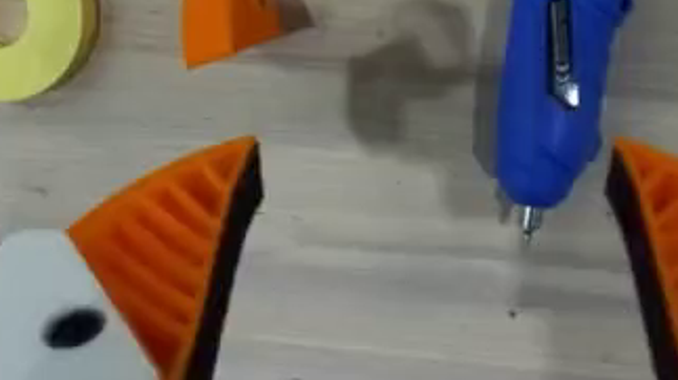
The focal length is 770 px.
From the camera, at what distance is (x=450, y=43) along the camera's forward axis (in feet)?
1.200

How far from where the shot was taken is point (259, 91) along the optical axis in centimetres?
38.6

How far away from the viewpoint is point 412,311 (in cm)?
41.0

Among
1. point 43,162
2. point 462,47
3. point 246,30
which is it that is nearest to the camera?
point 246,30

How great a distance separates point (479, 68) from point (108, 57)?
0.185m

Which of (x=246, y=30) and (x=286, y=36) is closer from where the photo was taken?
(x=246, y=30)

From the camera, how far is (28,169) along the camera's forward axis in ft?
1.364

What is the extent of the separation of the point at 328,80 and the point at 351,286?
10.9 centimetres

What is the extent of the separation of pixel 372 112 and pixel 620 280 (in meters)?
0.154

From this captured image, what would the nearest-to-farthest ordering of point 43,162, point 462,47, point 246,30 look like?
point 246,30
point 462,47
point 43,162

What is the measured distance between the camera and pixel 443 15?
36.2 centimetres

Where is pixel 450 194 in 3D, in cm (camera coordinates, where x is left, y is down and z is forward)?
(-5.7, 0.2, 38.9)

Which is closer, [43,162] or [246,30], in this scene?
[246,30]

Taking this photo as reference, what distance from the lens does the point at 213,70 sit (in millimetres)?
387

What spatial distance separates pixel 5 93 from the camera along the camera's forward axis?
1.275 ft

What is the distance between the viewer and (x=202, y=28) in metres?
0.300

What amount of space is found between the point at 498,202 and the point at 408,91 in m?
0.073

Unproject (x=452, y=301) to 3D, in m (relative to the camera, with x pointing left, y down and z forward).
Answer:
(-0.060, 0.058, 0.406)

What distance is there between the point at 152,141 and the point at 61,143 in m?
0.047

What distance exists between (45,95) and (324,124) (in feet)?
0.468

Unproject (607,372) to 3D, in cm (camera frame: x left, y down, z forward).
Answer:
(-14.2, 9.6, 40.5)

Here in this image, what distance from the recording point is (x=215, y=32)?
29.7 cm
